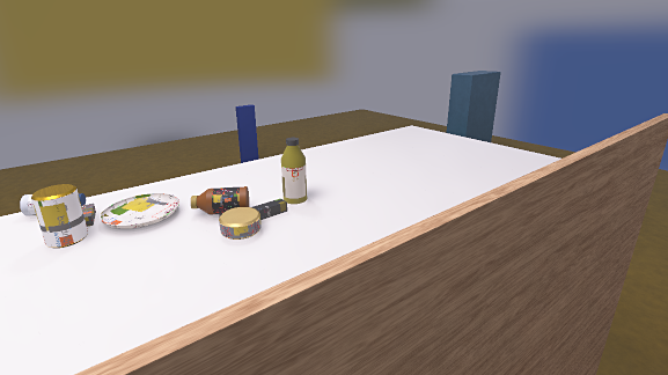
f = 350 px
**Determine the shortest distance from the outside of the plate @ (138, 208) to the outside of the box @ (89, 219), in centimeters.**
approx. 1.6 cm

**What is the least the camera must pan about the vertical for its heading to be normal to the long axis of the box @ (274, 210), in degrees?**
approx. 38 degrees

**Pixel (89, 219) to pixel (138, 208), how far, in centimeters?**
approx. 10.1 cm

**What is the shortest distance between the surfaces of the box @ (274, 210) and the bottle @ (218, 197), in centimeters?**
approx. 0.8 cm

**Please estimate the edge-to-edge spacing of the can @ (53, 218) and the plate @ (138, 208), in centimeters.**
approx. 2.8 cm

